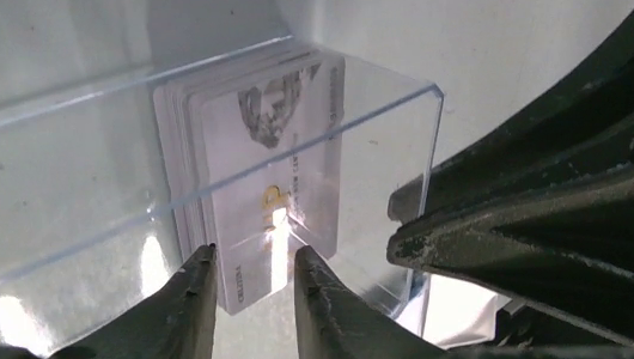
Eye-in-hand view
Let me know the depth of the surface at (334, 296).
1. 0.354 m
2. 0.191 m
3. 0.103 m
3.
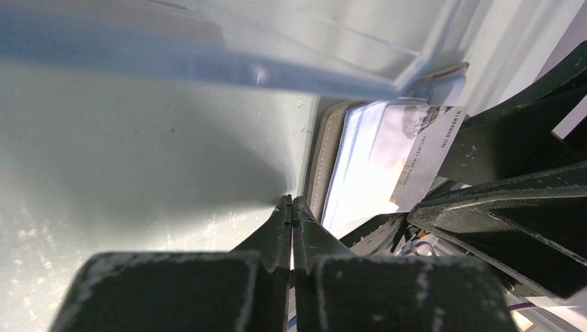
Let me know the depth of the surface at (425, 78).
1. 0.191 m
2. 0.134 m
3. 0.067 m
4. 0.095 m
1.
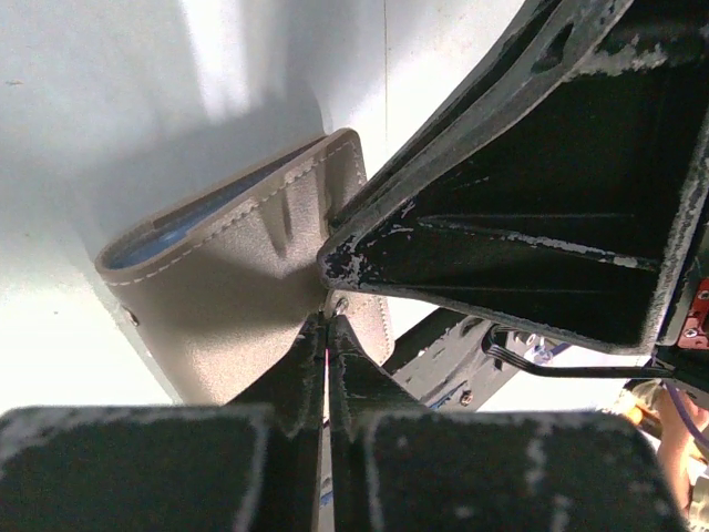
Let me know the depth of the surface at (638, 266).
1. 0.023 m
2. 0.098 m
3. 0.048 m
2.
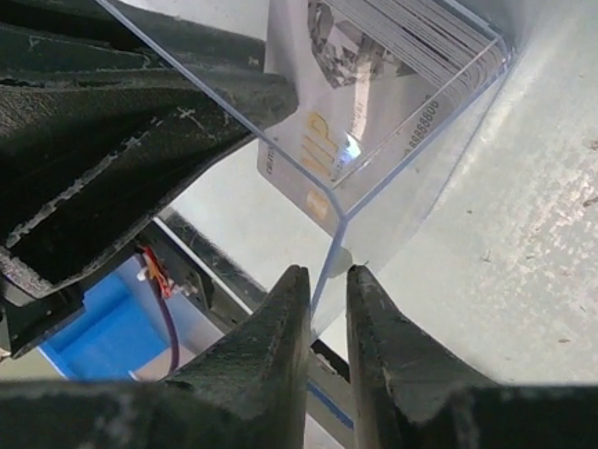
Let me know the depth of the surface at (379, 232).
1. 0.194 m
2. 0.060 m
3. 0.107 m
1.
